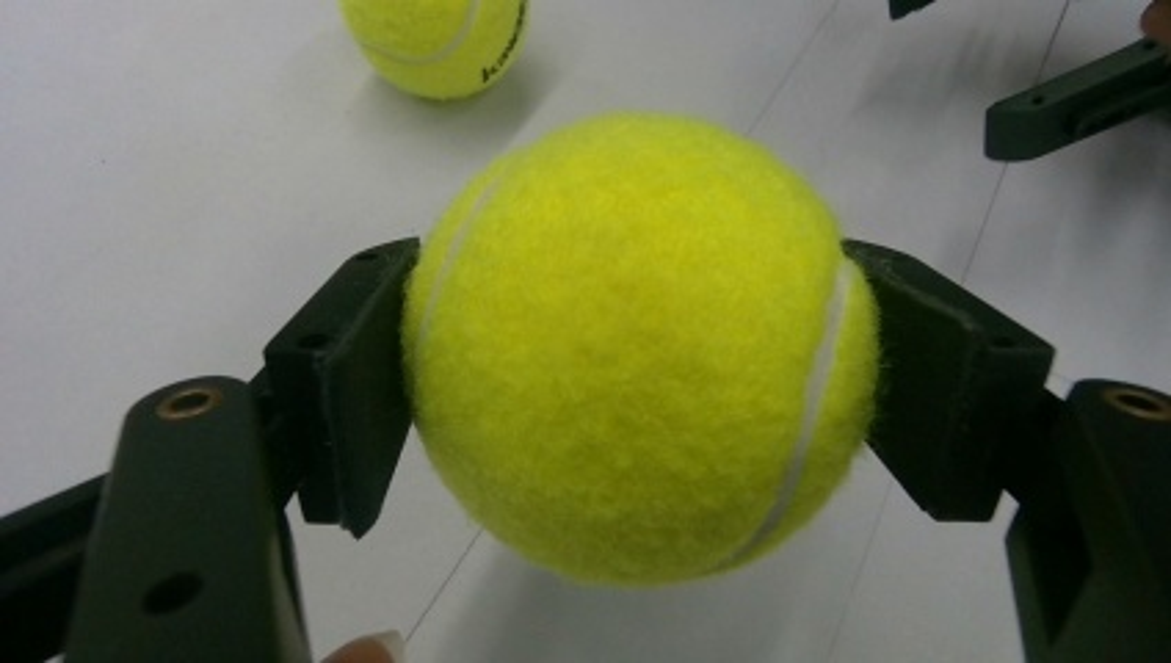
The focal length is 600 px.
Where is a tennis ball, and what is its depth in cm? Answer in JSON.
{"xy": [639, 346], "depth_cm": 7.4}
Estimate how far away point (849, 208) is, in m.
0.221
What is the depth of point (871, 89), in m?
0.255
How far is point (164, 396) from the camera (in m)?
0.073
